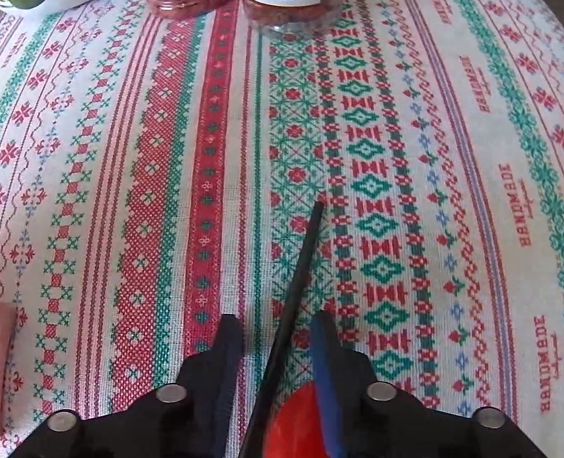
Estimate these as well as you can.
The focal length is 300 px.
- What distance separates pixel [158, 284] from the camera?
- 135 mm
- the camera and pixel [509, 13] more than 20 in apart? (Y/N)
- N
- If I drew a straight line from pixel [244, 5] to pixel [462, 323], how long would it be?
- 196 mm
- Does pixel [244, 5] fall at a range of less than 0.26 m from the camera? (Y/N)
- Y
